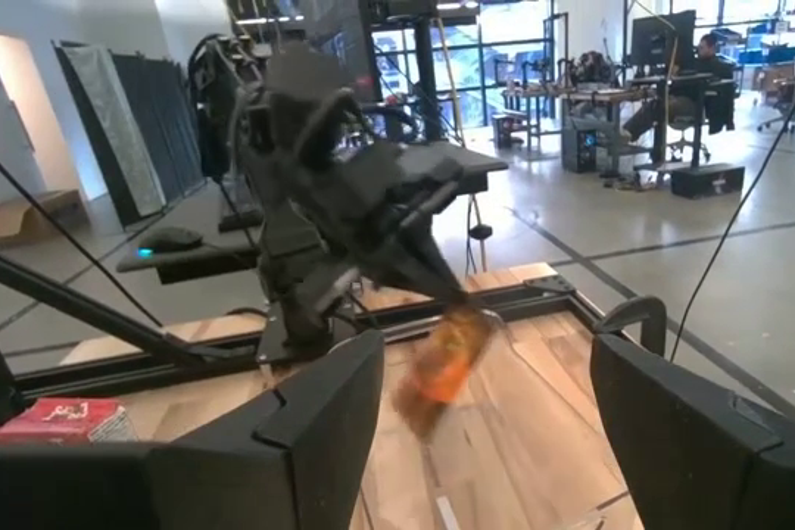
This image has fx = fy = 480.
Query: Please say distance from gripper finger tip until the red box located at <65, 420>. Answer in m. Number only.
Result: 0.394
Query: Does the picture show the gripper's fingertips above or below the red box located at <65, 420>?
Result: above
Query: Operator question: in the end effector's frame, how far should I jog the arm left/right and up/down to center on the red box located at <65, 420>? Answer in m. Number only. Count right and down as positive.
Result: -0.298, 0.173
